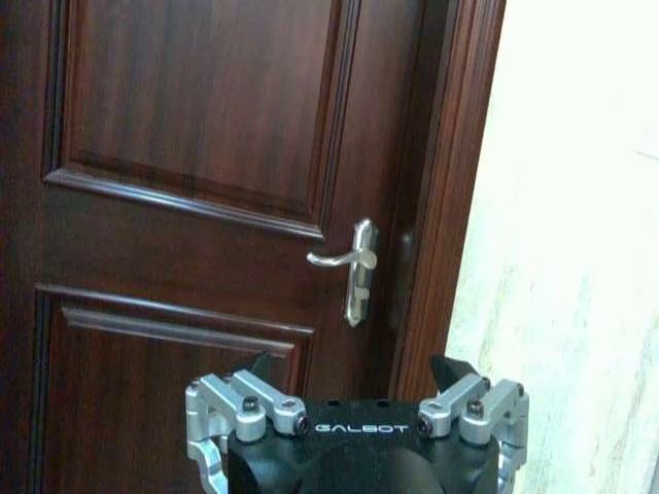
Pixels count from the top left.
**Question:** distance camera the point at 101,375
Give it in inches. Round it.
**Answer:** Close to 22 inches.

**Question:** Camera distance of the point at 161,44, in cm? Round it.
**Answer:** Roughly 52 centimeters.

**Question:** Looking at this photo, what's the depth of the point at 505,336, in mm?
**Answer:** Roughly 569 millimeters from the viewpoint.

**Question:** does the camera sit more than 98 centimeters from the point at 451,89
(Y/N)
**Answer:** N

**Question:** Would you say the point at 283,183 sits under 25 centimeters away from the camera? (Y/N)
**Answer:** N

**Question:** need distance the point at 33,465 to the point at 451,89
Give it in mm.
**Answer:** approx 823 millimeters

